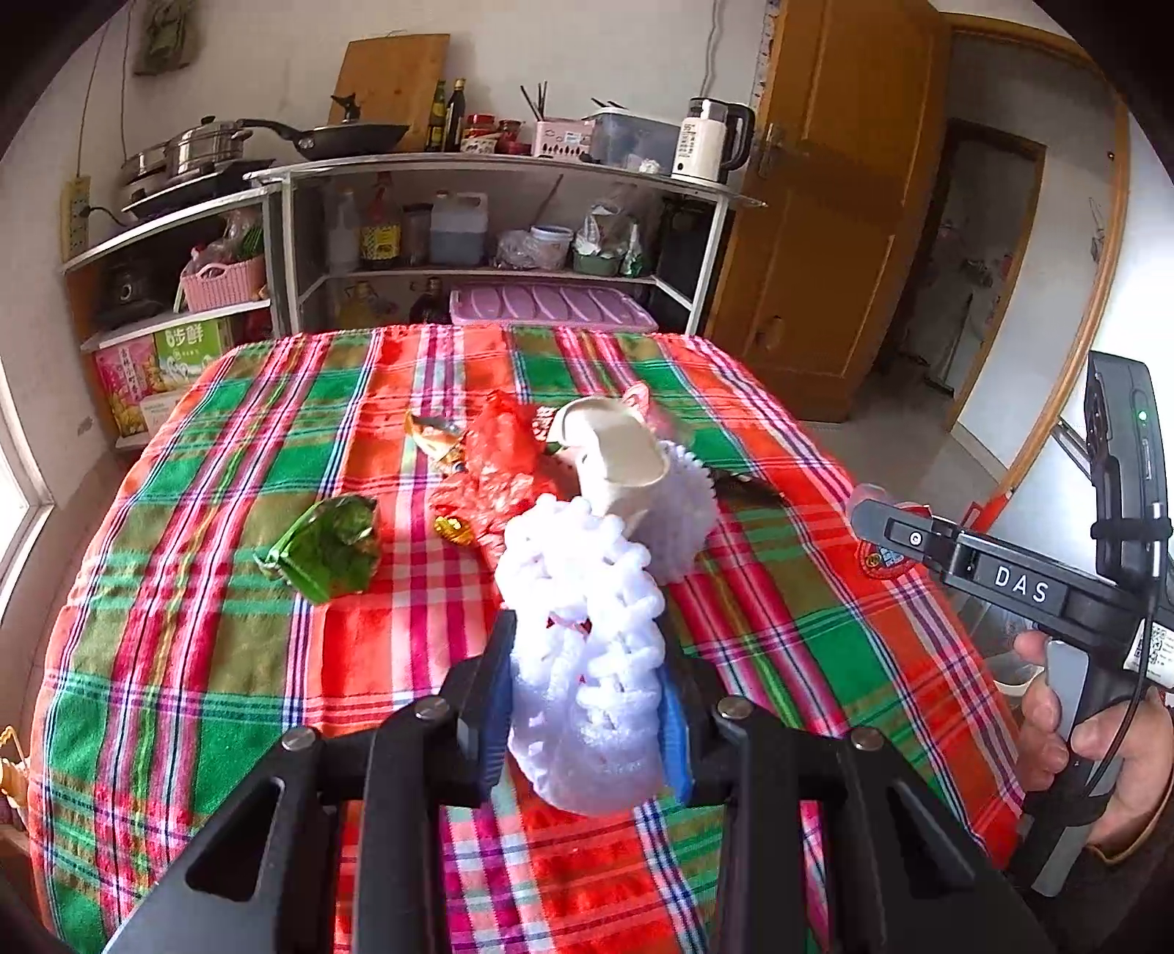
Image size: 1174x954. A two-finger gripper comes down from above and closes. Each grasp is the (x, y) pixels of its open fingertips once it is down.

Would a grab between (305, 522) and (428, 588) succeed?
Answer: Yes

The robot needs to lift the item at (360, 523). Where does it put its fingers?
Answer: [[250, 600], [409, 536]]

